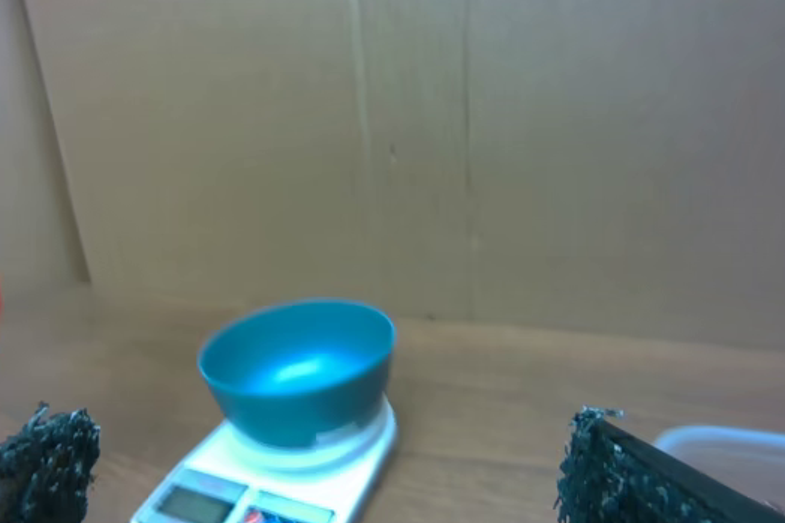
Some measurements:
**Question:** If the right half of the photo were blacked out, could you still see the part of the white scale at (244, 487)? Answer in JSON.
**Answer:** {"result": "yes"}

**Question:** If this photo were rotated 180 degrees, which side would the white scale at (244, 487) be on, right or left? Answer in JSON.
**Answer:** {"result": "right"}

